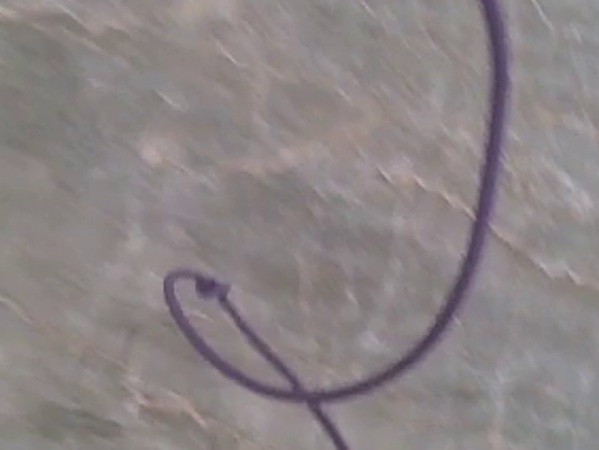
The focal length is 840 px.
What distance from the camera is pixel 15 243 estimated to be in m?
0.186

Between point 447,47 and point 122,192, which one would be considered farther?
point 447,47

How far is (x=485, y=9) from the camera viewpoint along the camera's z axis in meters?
0.237

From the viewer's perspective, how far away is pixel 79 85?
199 mm

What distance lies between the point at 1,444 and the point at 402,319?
0.098 metres

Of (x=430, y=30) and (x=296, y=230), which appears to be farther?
(x=430, y=30)

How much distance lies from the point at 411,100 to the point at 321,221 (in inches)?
1.68

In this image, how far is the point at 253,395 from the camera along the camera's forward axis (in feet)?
0.629

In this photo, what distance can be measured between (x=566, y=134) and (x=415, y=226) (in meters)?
0.054

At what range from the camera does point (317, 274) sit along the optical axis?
204 millimetres

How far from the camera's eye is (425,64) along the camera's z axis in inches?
8.95

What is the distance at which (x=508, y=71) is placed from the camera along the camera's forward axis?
0.234 meters

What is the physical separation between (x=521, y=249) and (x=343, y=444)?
71 mm

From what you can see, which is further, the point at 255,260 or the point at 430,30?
the point at 430,30

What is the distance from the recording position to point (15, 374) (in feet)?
0.586

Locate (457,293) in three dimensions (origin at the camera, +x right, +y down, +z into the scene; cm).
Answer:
(4.0, 1.8, 21.3)

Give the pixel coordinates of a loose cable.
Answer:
[498,132]

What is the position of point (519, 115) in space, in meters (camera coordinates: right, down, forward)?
(0.059, -0.029, 0.231)
